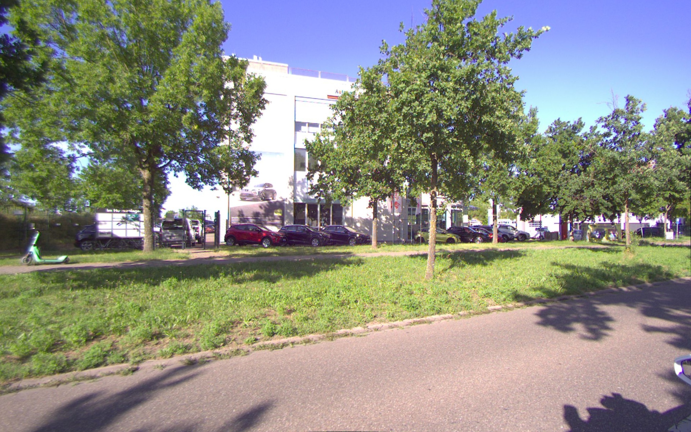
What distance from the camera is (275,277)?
956 centimetres

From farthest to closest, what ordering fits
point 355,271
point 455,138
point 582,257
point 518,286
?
1. point 582,257
2. point 355,271
3. point 455,138
4. point 518,286

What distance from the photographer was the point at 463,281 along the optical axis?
9468 millimetres

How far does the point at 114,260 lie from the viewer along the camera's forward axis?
12.5 meters

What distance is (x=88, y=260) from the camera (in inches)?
490

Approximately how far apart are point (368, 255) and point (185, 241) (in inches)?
500

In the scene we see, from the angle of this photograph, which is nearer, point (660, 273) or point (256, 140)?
point (660, 273)

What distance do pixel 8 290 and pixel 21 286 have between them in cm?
24

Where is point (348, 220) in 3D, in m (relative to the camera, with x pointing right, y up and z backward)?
(0.02, -0.18, -30.25)

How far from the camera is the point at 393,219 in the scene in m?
31.5

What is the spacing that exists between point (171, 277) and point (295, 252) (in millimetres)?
8759

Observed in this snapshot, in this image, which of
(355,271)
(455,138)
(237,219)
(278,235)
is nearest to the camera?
(455,138)

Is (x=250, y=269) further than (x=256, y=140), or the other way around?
(x=256, y=140)

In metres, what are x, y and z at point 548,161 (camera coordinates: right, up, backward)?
(14.11, 3.85, -24.94)

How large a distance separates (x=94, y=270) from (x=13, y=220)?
616 inches

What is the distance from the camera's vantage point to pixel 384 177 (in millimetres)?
20978

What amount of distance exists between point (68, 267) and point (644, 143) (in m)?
22.1

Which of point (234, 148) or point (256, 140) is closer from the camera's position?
point (234, 148)

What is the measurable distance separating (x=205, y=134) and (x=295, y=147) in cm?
1512

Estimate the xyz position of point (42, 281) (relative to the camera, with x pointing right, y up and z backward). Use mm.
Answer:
(-7067, -1393, -8192)

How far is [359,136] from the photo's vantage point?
358 inches

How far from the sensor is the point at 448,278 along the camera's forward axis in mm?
10114

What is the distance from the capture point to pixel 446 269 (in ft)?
37.1
